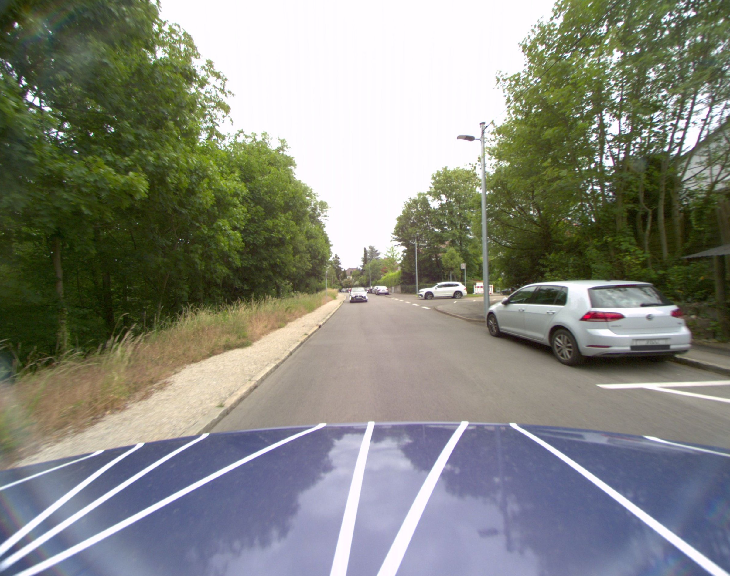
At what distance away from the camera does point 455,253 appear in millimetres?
30314

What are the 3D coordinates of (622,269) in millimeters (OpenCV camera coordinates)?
(7503, -534, 7834)

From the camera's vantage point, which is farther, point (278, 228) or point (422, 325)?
point (278, 228)

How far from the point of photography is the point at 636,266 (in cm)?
714

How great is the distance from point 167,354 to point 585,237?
13.2m

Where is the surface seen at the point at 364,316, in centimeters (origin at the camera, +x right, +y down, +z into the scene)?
(-1, 151, 1465)

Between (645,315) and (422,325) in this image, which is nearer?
(645,315)

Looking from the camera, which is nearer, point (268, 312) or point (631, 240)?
point (631, 240)

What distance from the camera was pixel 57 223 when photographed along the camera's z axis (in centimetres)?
477

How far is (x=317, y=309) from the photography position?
1826 centimetres

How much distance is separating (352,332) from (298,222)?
9727mm

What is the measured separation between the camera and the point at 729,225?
6.19 m

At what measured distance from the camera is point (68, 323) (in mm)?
7487

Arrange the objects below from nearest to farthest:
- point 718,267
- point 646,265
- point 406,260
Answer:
1. point 718,267
2. point 646,265
3. point 406,260

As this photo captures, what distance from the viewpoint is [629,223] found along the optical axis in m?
8.32

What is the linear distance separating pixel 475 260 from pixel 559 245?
97.7 ft

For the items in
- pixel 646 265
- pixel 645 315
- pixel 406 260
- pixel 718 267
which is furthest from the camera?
pixel 406 260

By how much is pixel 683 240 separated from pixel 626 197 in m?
1.80

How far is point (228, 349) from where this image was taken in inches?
263

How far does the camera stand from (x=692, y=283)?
6.31m

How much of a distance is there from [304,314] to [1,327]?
9.86 metres

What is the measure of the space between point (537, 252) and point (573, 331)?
9.92 meters

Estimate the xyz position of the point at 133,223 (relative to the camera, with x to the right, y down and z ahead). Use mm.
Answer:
(-6470, -1819, 7916)
